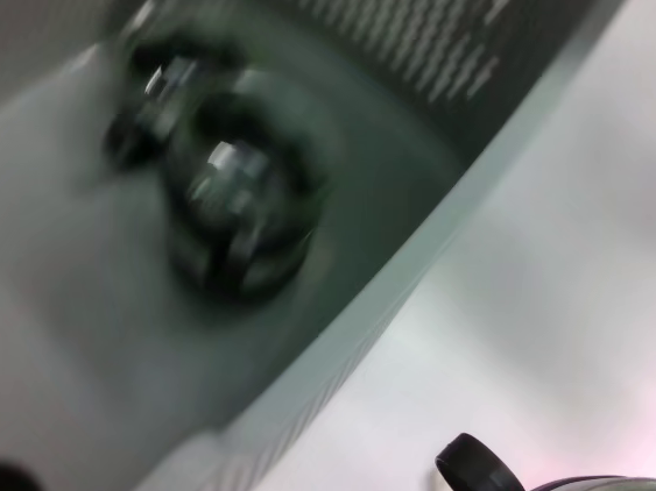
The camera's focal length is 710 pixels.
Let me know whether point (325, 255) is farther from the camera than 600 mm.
no

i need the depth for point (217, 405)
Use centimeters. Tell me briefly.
In this image, the depth of point (217, 405) is roughly 35.4 cm.

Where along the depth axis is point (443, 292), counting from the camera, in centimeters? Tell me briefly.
Measured from the camera, point (443, 292) is 41.6 cm away.

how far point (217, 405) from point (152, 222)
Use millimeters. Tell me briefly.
Taking depth into account, point (217, 405) and point (152, 222) are 113 mm apart.

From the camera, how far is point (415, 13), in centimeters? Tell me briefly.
The camera is separated from point (415, 13) by 39.1 cm.

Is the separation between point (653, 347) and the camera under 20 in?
yes

